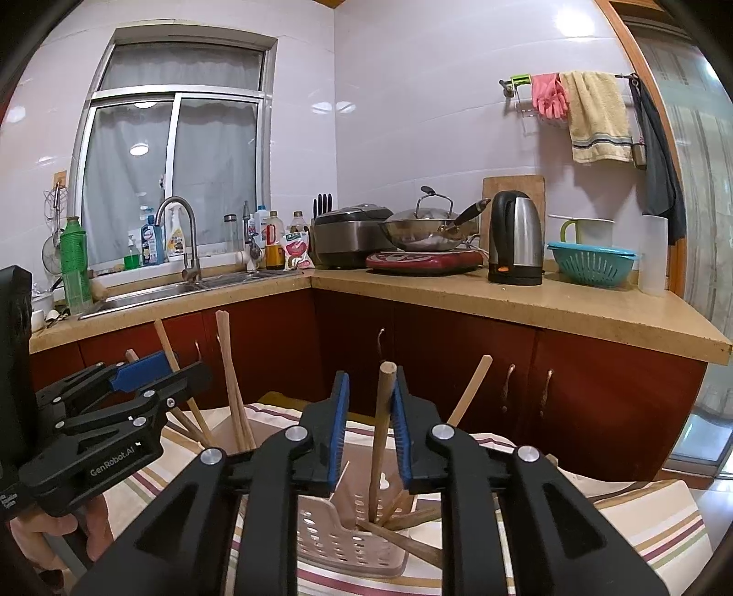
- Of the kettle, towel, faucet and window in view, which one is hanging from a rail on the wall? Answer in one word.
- Towel
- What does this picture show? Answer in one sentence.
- Black grippers with blue pads are held over a pale basket of wooden sticks on a striped cloth, in a kitchen with dark red cabinets.
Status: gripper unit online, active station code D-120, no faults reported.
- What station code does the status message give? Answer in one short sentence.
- The active station code is D-120.
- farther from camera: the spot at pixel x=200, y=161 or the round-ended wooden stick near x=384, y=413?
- The spot at pixel x=200, y=161.
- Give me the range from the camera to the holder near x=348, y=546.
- About 17.0 centimeters.
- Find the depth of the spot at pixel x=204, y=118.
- About 114.6 centimeters.
